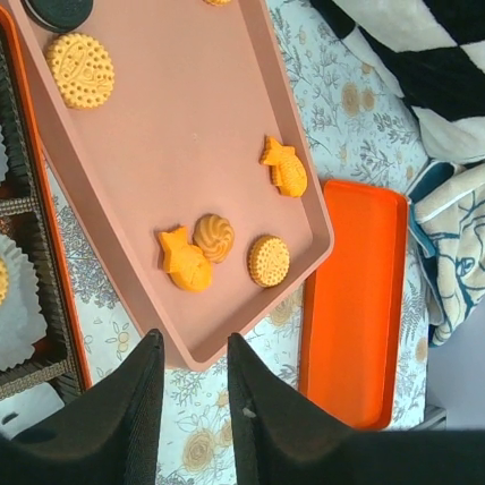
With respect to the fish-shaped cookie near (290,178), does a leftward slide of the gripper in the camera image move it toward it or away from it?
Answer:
Away from it.
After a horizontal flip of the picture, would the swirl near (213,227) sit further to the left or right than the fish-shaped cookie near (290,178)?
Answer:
Right.
